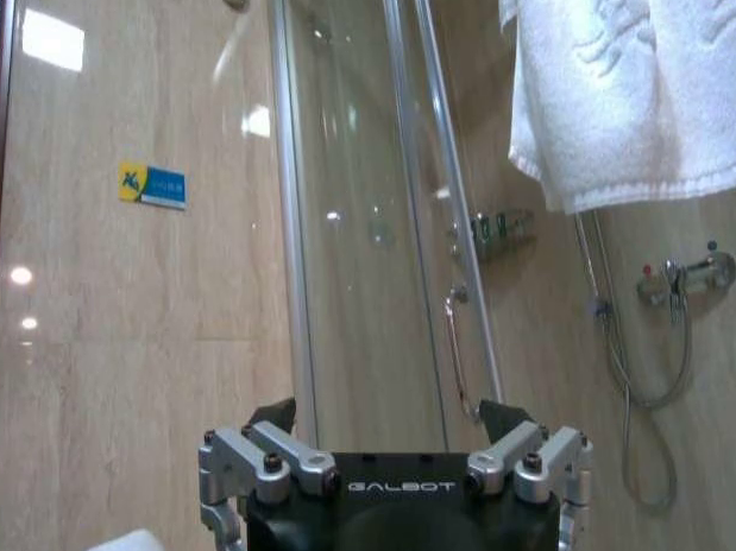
**Let me know the depth of pixel (450, 477). [millimeters]**
129

**What distance separates pixel (395, 325) from the camera (millimeters)?**
708

**Which has the lower depth value, pixel (585, 359) or pixel (495, 272)?**
pixel (585, 359)

